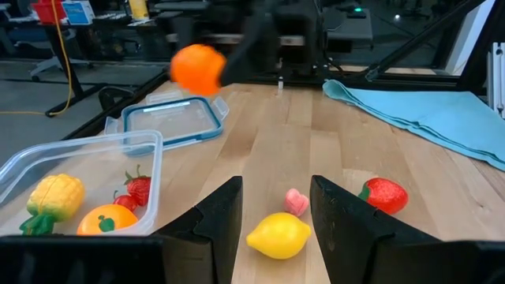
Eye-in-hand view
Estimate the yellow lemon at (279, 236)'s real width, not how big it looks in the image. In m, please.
That'd be about 0.045 m.
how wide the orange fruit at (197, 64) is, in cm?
I'd put it at 4.7 cm.
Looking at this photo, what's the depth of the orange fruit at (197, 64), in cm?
Somewhere near 22.3 cm.
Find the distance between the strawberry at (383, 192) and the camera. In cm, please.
Its depth is about 27.6 cm.
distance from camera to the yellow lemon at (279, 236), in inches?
Close to 9.4 in.
